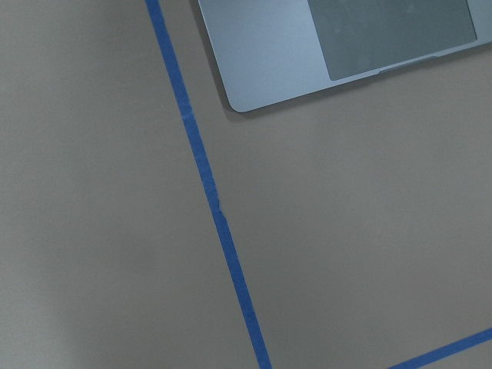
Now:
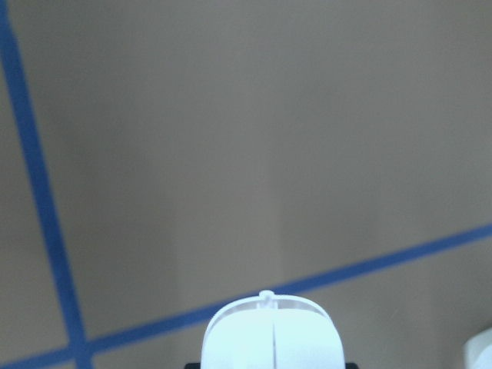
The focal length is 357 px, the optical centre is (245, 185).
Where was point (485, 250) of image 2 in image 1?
out of view
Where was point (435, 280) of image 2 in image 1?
out of view
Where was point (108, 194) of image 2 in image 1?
[295, 252]
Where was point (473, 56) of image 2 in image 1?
out of view
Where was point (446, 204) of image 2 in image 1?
out of view
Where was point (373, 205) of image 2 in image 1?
out of view
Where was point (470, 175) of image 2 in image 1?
out of view
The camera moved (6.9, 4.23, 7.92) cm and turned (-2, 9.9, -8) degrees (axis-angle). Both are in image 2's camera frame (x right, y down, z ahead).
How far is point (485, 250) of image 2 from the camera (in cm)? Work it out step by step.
In image 1: out of view, so can't triangulate
Depth by eye ≈ 31.3 cm
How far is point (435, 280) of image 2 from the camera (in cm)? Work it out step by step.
In image 1: out of view, so can't triangulate
Depth by eye ≈ 30.0 cm
